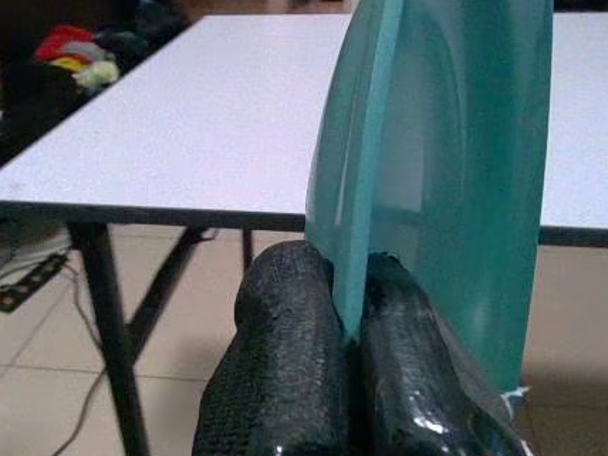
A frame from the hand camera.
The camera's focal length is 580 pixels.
[request] Is the teal plate near column 453, row 127 or is point column 374, row 419 the farther one from the camera?
[reply] The teal plate near column 453, row 127.
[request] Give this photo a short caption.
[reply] Gripper holding a teal plate
[request] From the camera, how far is point column 486, row 307?
[reply] 0.212 meters.
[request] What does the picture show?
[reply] Two black gripper fingers hold a teal, plate-like object upright in front of a white table with dark legs, on a light tiled floor.
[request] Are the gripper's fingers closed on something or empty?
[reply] They are closed on a thin teal object.
